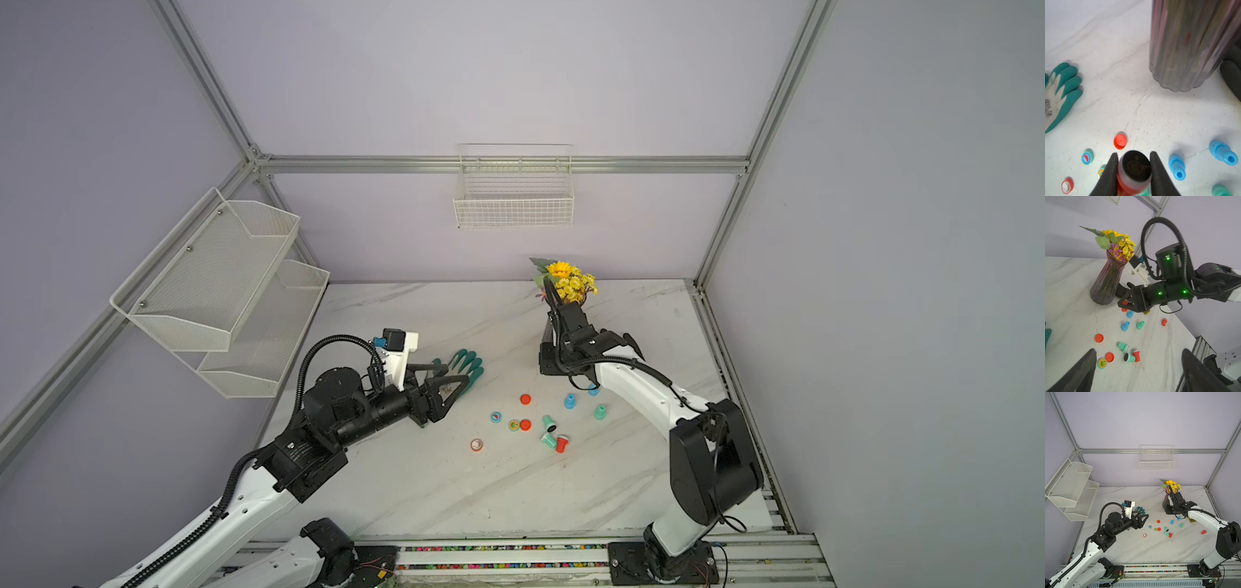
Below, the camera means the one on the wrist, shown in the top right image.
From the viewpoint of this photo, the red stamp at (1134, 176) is 7.1 cm away.
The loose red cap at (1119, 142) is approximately 2.7 cm in width.
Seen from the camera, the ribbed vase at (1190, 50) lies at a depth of 9.1 cm.
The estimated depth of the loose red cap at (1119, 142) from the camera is 22.4 cm.
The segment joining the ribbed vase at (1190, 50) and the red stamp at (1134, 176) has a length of 9.8 cm.
